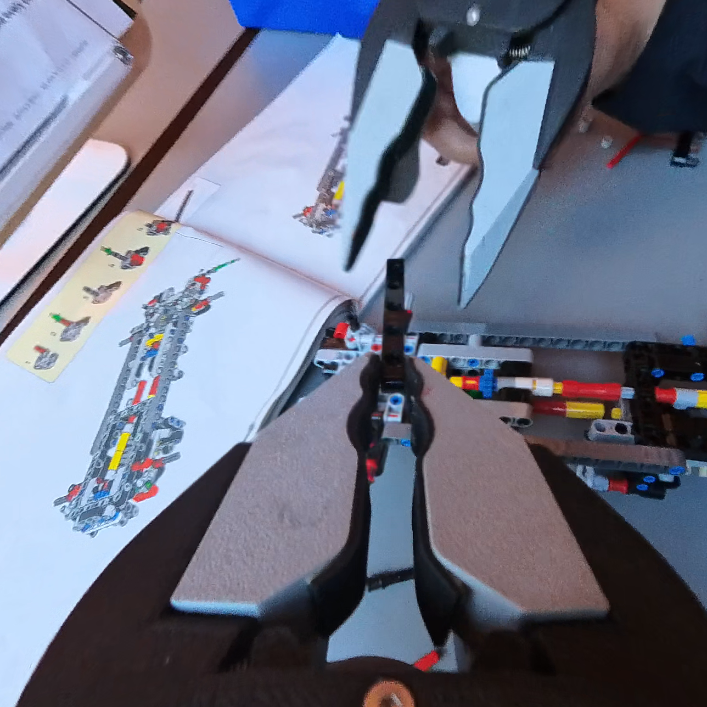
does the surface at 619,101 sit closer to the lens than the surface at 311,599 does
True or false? false
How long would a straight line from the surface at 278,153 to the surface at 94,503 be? They're about 0.285 m apart.
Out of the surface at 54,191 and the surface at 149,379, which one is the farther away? I think the surface at 54,191.
